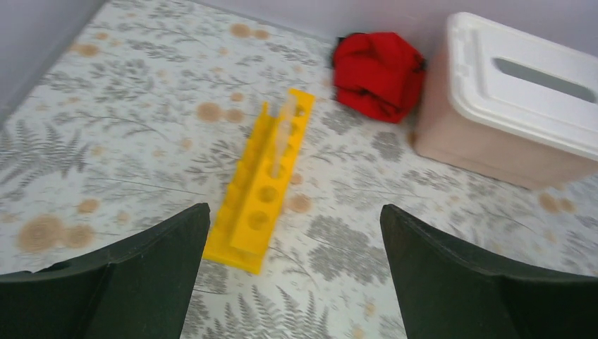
- shallower of the lid and the cloth: the lid
- the cloth breadth: 163 millimetres
- less depth (the yellow rack vs the floral-print table cover): the yellow rack
- the lid located at (524, 80) ↔ the cloth located at (379, 63) distance: 216 millimetres
